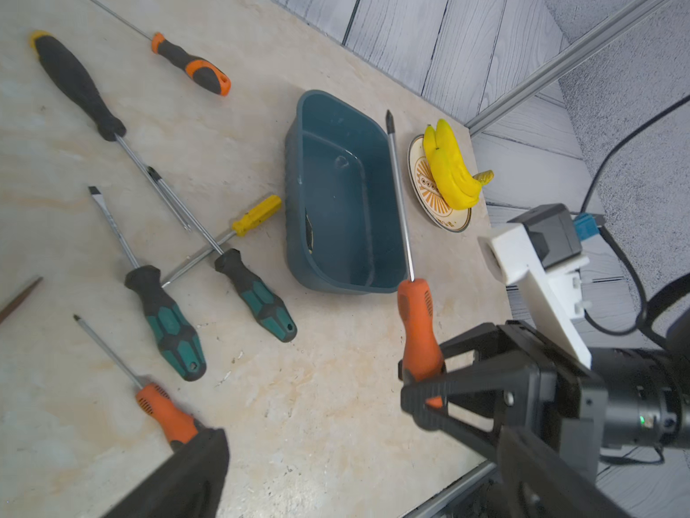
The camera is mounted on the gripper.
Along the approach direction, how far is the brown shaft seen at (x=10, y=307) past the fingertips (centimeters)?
11

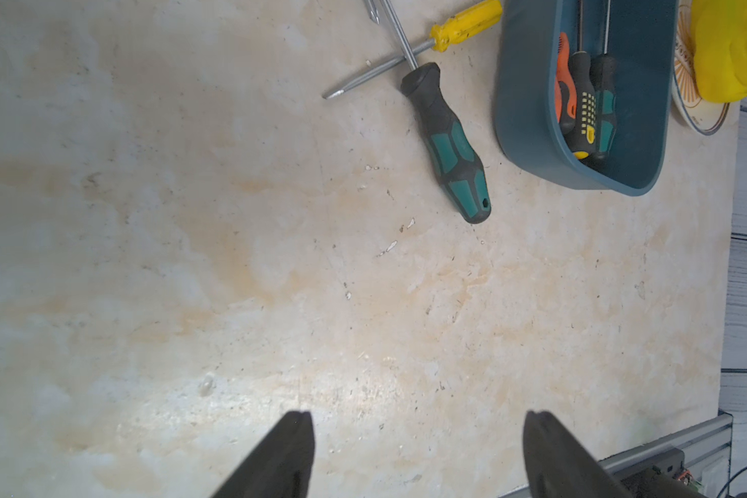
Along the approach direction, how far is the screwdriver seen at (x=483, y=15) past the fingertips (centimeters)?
23

